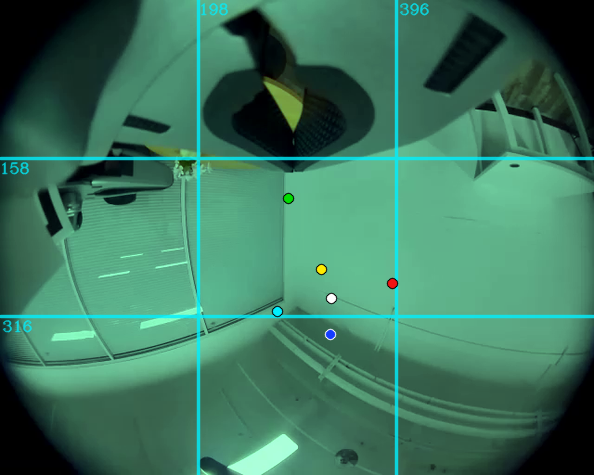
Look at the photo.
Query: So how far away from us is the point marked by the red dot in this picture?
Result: Its depth is about 1.12 metres.
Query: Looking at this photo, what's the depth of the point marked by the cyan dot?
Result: Approximately 1.82 metres.
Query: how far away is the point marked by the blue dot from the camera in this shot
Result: Roughly 1.68 metres from the viewpoint.
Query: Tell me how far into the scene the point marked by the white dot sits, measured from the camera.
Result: Maybe 1.61 metres.
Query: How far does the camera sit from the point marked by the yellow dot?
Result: About 1.66 metres from the camera.
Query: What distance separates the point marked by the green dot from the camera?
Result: The point marked by the green dot sits about 1.63 metres away.
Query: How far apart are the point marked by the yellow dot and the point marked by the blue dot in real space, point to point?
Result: My estimate is 0.97 metres.
